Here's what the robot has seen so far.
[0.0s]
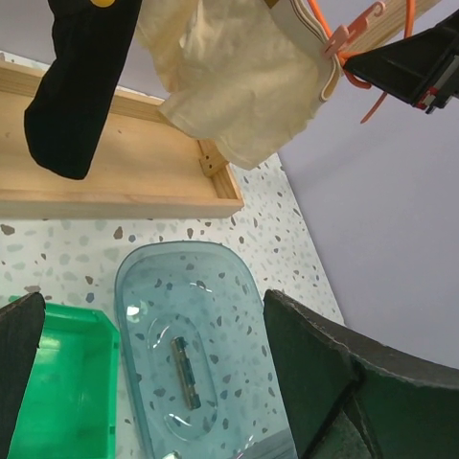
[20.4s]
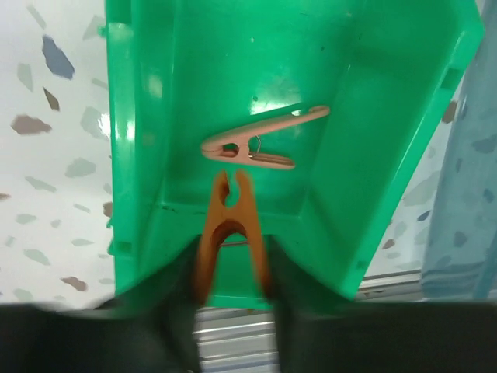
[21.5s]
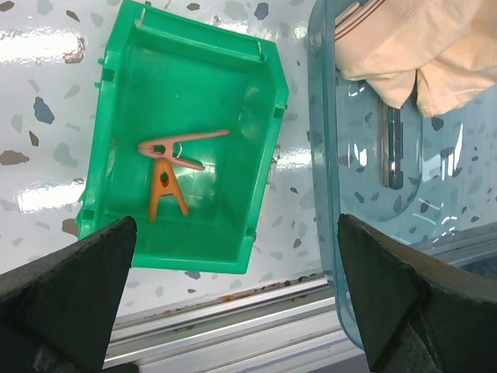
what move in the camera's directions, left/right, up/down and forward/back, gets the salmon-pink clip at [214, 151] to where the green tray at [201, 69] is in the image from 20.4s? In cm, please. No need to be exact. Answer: left by 1, then up by 4, then back by 1
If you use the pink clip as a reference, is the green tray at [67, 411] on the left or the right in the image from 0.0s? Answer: left
